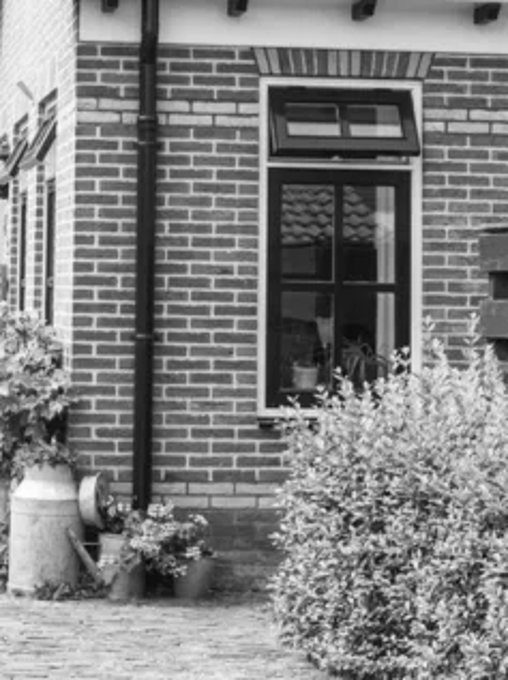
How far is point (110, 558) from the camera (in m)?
9.977
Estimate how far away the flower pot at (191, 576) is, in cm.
1007.8
